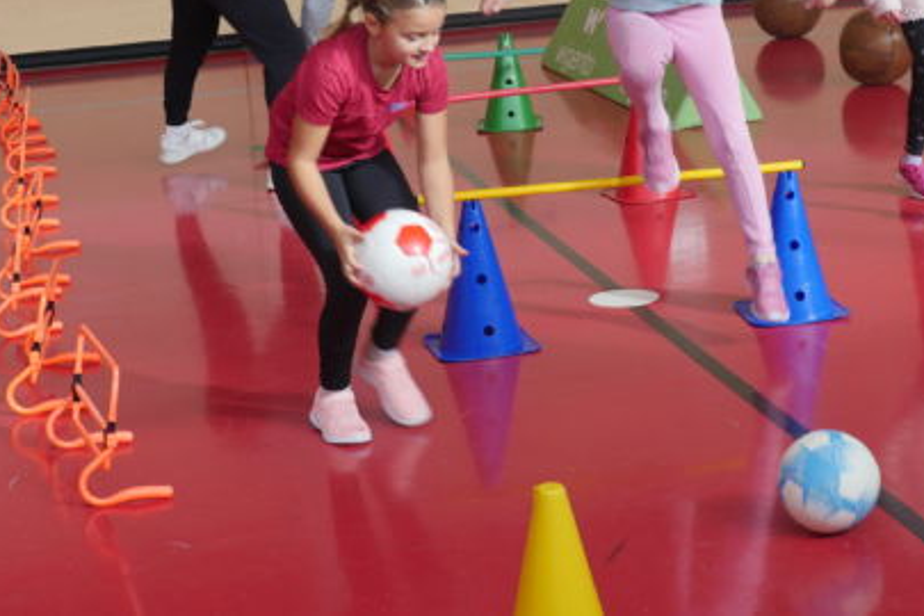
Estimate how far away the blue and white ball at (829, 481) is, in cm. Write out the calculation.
Edges: (829, 429), (829, 534)
True size ≈ 20.1 cm
Size in the image = 534 − 429 = 105 px
Focal length ≈ 1730 px
Depth = focal length × true size / size in the image = 1730 × 20.1 / 105 = 331.2 cm
